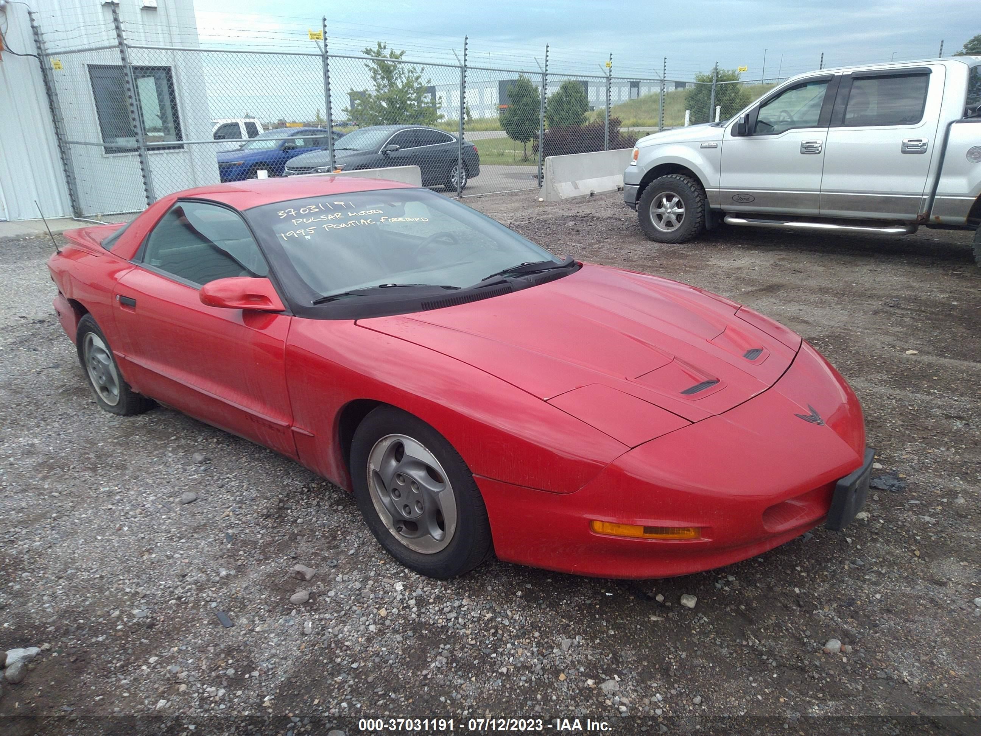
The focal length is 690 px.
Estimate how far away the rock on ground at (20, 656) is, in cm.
226.0
